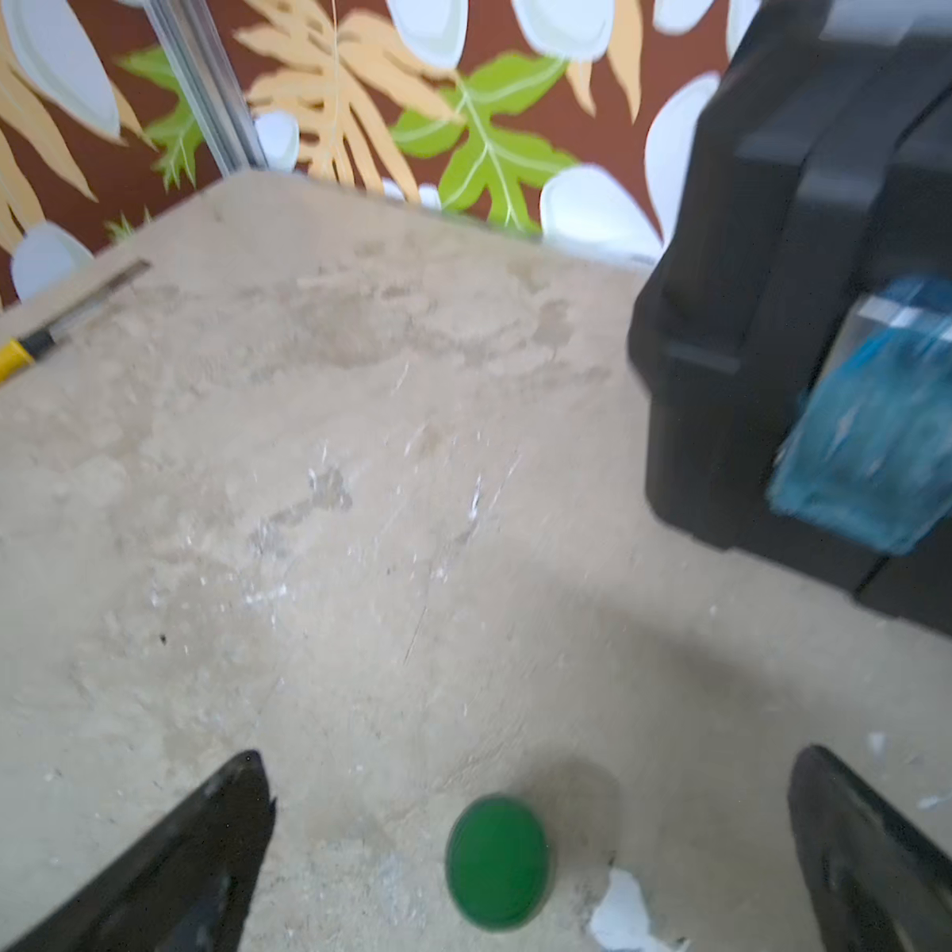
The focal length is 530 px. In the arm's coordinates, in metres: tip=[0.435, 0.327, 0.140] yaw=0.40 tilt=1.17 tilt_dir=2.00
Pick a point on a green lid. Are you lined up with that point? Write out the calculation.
Green lid: pixel (496, 850)
Where the gripper would land if lowered vertically: (548, 854)
Error right in the picture ≈ -0.016 m
Error up in the picture ≈ 0.000 m
Picture right, in the arm's axes = (cos(yaw), sin(yaw)) = (cos(0.40), sin(0.40)) = (0.921, 0.389)
Picture up, in the arm's axes = (-sin(yaw), cos(yaw)) = (-0.389, 0.921)
Move = error right · picture right + error up · picture up = -0.016 · (0.921, 0.389) + 0.000 · (-0.389, 0.921) = (-0.015, -0.006) m
Goal = tip + move = (0.435, 0.327) + (-0.015, -0.006) = (0.420, 0.321) m
Length of the move = √((-0.015)² + (-0.006)²) = 0.016 m
Lined up (within 0.02 m)? 0.016 < 0.02, so yes
